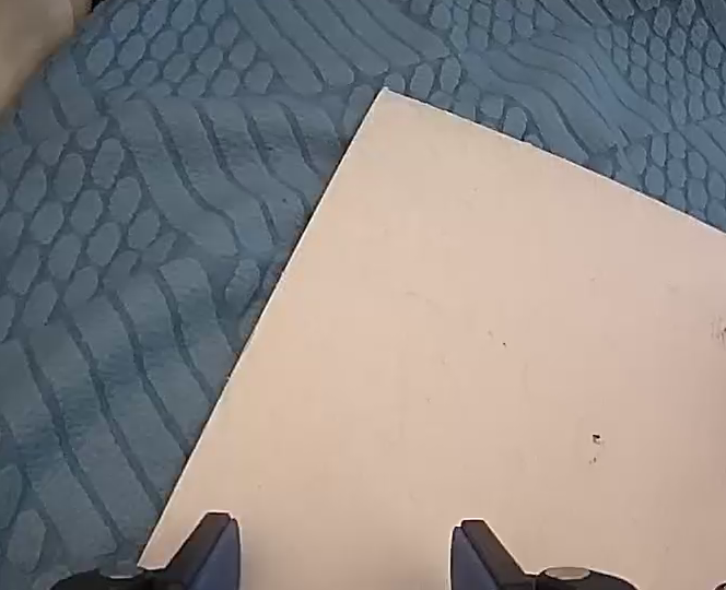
### More than 30 cm between the camera and pixel column 61, row 416?
No.

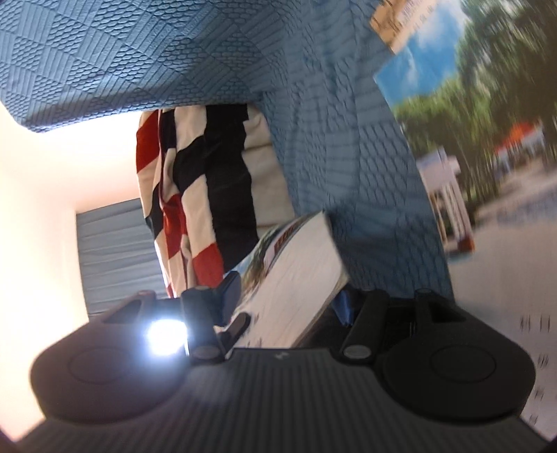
### More than 10 cm between the camera and pixel column 322, row 15?
Yes.

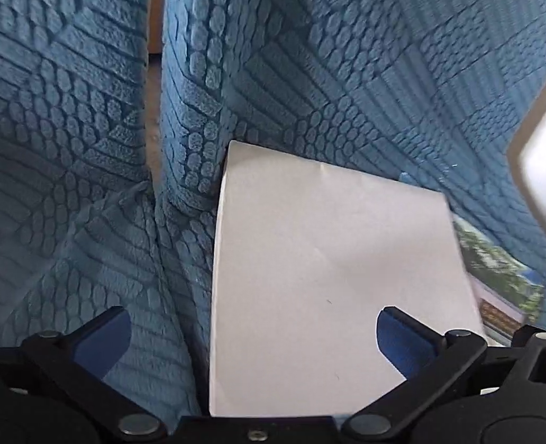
### More than 20 cm between the camera and pixel column 401, row 111?
Yes.

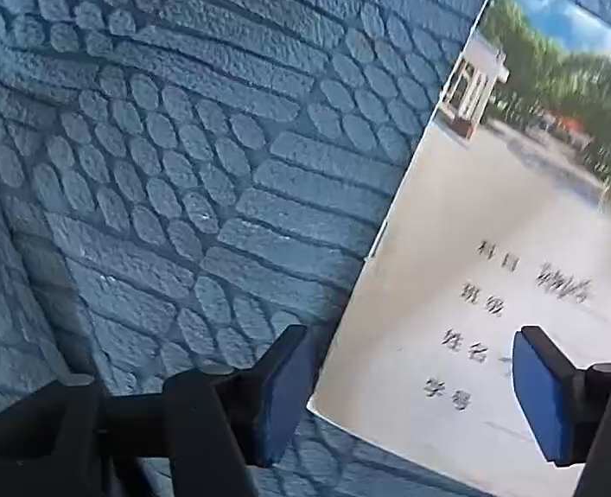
### More than 30 cm between the camera and pixel column 146, row 167?
No.

